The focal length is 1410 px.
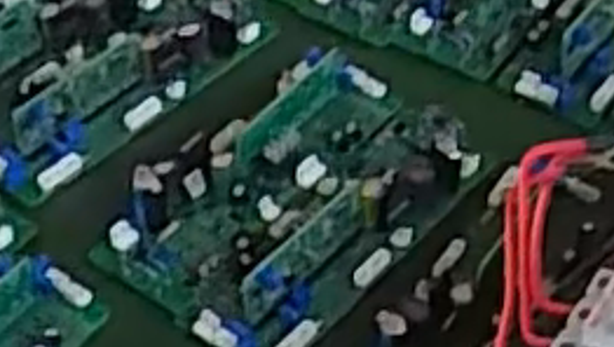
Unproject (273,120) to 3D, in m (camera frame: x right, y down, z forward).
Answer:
(-0.017, -0.027, 0.713)

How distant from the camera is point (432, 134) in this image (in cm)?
71.3

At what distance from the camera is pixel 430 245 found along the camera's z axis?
0.68 m

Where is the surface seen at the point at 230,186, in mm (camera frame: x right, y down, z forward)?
(-37, 6, 699)

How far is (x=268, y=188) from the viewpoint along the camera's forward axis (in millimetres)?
700

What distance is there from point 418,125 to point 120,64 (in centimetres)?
16.0

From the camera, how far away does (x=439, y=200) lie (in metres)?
0.69

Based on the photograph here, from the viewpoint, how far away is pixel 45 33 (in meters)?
0.78

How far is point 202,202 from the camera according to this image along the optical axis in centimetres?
69.6

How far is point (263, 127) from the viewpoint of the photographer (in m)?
0.71

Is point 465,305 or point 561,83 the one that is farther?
point 561,83

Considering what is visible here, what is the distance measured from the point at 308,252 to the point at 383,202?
50 millimetres

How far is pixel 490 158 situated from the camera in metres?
0.74

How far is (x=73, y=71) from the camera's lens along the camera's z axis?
743mm

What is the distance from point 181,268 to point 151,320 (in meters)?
0.03

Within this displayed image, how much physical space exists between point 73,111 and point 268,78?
0.343 feet

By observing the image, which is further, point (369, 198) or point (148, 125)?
point (148, 125)

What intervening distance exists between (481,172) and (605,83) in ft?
0.30

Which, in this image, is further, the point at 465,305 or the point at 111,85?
the point at 111,85

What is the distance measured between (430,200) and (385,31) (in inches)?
5.03

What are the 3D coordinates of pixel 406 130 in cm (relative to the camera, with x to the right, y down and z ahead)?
(5.2, -2.2, 72.6)
